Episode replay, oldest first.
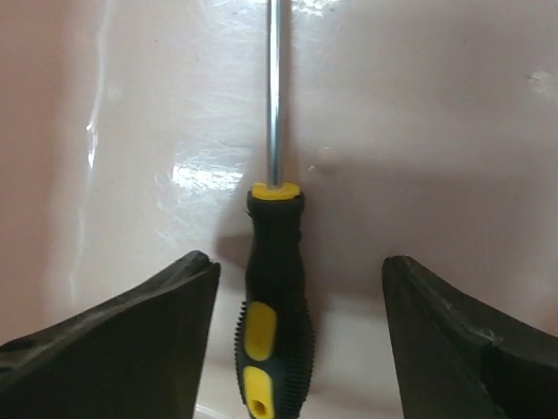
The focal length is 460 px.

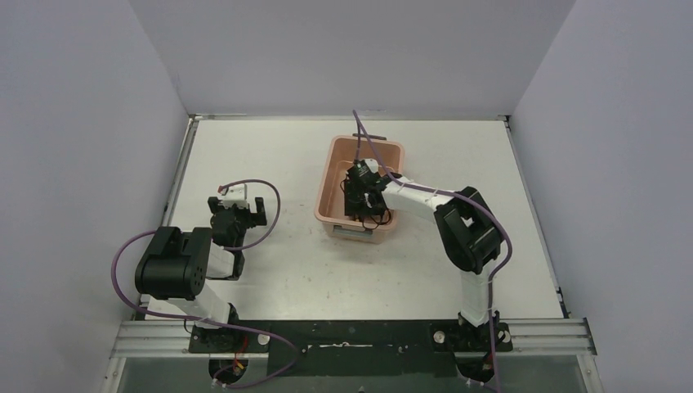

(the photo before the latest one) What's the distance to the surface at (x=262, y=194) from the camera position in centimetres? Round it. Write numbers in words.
Thirteen centimetres
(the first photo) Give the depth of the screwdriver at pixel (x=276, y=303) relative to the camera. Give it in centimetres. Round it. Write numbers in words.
Fourteen centimetres
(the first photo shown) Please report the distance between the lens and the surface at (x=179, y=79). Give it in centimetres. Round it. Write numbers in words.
Fourteen centimetres
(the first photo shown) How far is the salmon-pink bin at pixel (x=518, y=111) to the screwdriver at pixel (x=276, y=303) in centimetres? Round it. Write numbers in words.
Nine centimetres
